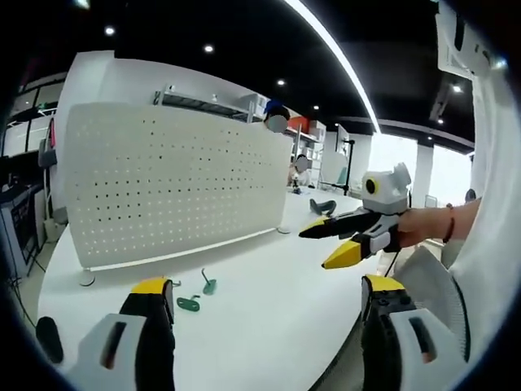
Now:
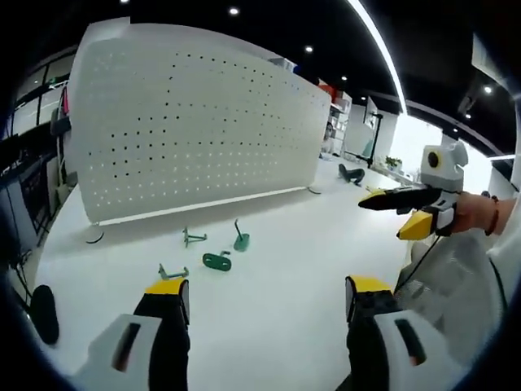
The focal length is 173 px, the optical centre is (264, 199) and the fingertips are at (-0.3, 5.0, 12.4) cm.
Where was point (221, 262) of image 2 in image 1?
[192, 305]
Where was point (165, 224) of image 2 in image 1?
[145, 271]
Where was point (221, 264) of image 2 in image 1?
[192, 306]
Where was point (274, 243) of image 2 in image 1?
[239, 287]
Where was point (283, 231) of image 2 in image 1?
[248, 275]
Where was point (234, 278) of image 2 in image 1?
[203, 318]
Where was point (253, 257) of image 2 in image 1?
[221, 299]
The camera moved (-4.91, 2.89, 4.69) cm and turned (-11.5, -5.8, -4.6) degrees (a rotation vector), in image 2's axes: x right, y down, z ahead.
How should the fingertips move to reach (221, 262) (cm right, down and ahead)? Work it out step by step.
In image 1: (192, 305)
Lens distortion: too large to triangulate
Estimated depth: about 23.6 cm
Right of the camera: about -6.2 cm
Down from the camera: about 9.2 cm
From the fingertips = (right, down, depth) - fingertips = (-6.2, 9.2, 23.6) - (-0.3, 5.0, 12.4) = (-5.9, 4.2, 11.2) cm
Between the fingers? no
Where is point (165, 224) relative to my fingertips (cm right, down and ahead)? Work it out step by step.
In image 1: (145, 271)
Lens distortion: too large to triangulate
Estimated depth: about 30.6 cm
Right of the camera: about -20.0 cm
Down from the camera: about 5.0 cm
From the fingertips = (right, down, depth) - fingertips = (-20.0, 5.0, 30.6) - (-0.3, 5.0, 12.4) = (-19.7, 0.0, 18.2) cm
Between the fingers? no
